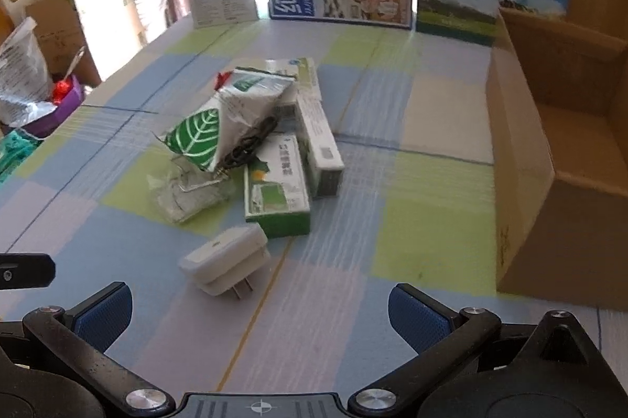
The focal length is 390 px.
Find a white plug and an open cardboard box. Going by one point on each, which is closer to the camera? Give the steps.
White plug: pixel (225, 257), depth ≈ 27.3 cm
Open cardboard box: pixel (576, 165), depth ≈ 35.8 cm
Compare the depths: 27.3 < 35.8
Closer: white plug
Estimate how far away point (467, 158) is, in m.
0.39
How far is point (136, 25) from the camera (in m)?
1.45
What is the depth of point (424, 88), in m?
0.50
